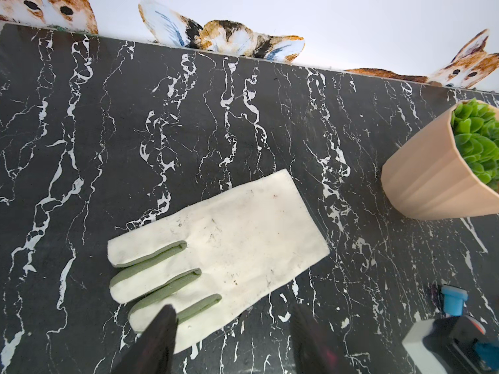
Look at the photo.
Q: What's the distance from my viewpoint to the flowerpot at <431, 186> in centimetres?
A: 27.9
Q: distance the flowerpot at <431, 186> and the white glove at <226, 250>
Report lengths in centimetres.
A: 27.1
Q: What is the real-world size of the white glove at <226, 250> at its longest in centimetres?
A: 22.3
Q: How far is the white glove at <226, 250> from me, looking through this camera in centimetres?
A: 27.1
